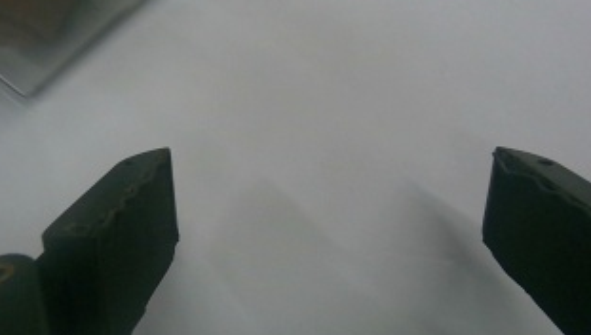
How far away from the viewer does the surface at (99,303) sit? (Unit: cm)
6.6 centimeters.

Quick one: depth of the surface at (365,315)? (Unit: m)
0.107 meters.

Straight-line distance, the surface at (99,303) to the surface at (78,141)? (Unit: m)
0.079 meters.

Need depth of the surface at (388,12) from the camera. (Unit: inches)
5.8 inches.

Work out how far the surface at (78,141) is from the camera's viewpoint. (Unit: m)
0.129 meters.

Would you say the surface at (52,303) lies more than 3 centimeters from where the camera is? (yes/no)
Yes.

